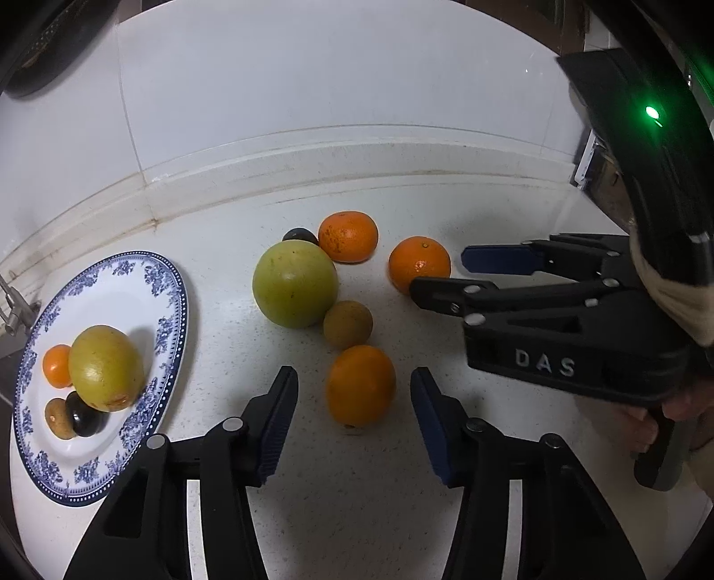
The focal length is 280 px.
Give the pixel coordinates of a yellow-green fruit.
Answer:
[104,367]

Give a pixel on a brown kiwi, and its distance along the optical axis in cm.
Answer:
(347, 324), 13.9 cm

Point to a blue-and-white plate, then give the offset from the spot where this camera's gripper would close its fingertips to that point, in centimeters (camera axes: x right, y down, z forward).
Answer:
(169,285), offset (-13.1, -4.7, 3.3)

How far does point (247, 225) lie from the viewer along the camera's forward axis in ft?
0.760

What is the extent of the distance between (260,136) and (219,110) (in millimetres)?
55

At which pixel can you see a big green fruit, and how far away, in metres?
(294, 283), 0.135 metres

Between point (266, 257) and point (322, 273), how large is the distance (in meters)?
0.032

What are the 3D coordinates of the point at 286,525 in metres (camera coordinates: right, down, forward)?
(-0.030, 0.099, 0.090)

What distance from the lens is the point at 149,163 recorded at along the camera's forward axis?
202mm

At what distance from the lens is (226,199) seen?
0.851ft

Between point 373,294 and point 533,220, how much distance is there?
0.784ft

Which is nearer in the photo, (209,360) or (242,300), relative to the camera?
(209,360)

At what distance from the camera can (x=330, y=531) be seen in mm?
89

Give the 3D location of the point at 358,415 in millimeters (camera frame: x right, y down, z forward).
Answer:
(2, 48, 110)

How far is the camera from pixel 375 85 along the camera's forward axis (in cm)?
22.6

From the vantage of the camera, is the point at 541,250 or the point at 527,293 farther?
the point at 541,250

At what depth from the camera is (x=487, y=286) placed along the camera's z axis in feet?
0.358

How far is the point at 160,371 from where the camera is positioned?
0.401 feet

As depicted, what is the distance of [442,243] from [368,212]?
2.97 inches

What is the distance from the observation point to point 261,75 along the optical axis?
184mm

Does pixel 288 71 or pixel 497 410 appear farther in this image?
pixel 288 71
